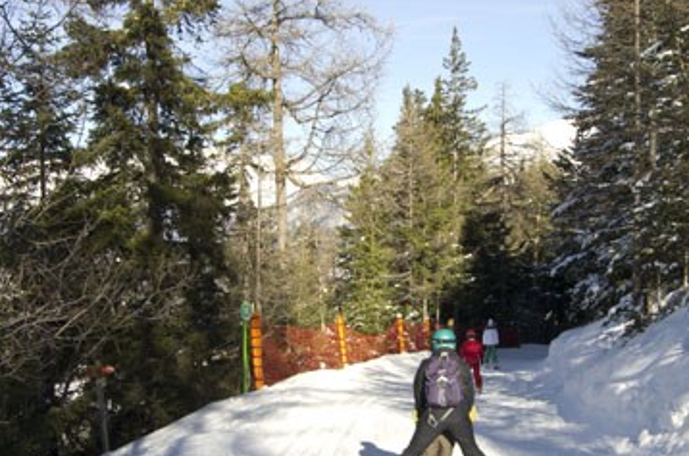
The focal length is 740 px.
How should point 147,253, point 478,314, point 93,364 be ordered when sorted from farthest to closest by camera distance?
point 478,314, point 147,253, point 93,364

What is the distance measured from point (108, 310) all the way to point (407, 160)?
96.8ft

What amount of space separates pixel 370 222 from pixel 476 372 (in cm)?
2344

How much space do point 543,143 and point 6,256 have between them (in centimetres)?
6414

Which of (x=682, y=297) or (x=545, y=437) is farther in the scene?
(x=682, y=297)

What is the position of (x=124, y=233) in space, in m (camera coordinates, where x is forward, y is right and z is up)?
(15.62, -4.40, -0.14)

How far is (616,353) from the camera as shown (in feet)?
49.2

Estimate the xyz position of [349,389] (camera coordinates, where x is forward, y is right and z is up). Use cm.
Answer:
(1645, 12, -360)

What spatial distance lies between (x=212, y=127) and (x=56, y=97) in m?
9.67

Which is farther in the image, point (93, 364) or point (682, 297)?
point (682, 297)

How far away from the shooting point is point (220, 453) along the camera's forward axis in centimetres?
985

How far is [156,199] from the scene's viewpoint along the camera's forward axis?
54.7 ft

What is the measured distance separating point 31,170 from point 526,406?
9.55 metres

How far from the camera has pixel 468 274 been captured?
41585 mm

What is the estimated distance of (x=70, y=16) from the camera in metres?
9.34

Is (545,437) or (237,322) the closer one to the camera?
(545,437)

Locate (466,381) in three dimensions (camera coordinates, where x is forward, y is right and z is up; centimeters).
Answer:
(755, 127, -160)

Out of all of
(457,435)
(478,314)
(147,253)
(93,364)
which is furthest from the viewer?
(478,314)

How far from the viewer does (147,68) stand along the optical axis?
1678cm

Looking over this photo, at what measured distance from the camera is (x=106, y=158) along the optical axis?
1676 cm

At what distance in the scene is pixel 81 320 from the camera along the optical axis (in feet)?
36.3

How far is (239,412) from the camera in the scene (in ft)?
43.1

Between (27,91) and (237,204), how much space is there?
46.0ft
